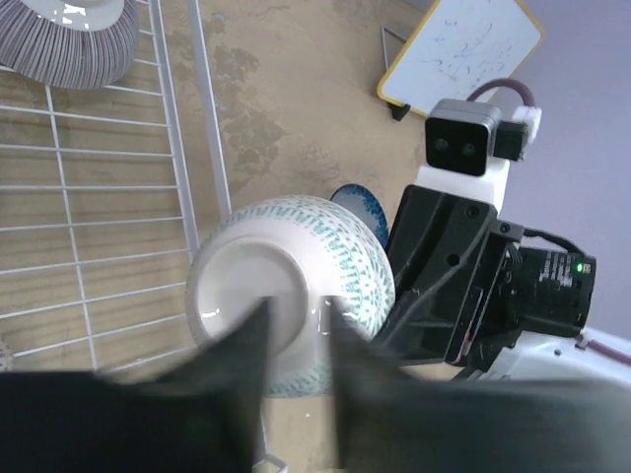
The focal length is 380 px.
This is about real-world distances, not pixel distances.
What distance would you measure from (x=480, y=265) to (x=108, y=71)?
0.290 m

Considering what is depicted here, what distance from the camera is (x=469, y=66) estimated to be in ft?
2.074

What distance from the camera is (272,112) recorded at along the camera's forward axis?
0.459 m

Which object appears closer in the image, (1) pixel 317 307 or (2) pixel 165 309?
(1) pixel 317 307

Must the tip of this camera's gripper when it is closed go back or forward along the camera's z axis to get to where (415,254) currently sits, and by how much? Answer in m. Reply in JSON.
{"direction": "forward", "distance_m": 0.082}

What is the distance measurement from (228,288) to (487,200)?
17.7 centimetres

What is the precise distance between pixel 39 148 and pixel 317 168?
30.4 cm

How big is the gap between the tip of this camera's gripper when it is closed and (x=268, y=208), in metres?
0.050

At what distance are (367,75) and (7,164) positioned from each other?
49.1cm

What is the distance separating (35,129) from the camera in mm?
291

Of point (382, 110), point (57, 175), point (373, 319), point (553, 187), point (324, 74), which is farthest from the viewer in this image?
point (553, 187)

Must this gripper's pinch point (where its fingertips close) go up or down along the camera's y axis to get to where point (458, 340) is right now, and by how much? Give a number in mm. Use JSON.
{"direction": "down", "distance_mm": 37}

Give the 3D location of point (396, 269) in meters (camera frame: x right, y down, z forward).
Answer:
(0.044, 0.017, 0.223)

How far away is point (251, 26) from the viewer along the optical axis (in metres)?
0.451

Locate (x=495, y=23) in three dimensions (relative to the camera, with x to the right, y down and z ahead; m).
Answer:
(0.269, -0.333, 0.582)

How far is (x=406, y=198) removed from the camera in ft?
0.824

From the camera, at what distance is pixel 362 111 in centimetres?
58.5

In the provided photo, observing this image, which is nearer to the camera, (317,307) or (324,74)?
(317,307)

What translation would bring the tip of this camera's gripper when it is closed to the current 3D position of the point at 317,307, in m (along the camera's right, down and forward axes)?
(0.007, 0.002, 0.006)

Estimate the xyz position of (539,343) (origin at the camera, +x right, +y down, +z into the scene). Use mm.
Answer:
(189, 89, 328)

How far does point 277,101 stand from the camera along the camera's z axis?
18.35 inches

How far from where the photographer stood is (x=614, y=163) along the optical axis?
2.170 feet

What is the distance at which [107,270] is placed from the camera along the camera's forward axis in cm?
31.6

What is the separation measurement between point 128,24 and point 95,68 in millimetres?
41

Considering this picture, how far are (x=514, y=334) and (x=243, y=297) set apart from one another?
0.826ft

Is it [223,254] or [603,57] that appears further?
[603,57]

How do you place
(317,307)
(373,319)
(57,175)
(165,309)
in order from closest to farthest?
(373,319), (317,307), (57,175), (165,309)
